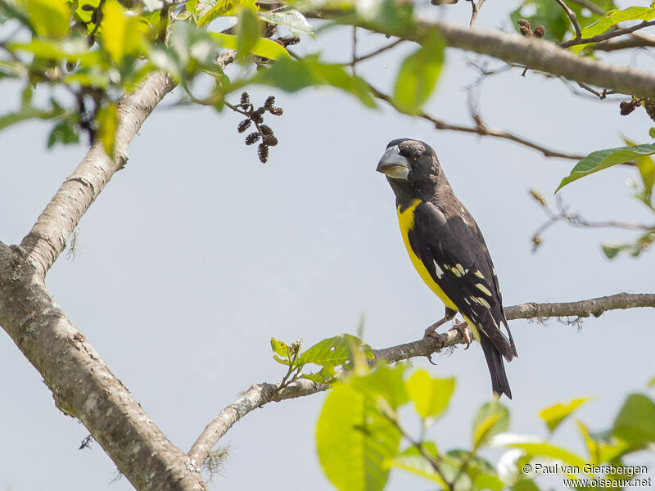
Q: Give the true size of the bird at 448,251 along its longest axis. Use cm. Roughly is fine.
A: 20 cm
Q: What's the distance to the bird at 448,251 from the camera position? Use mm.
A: 806 mm
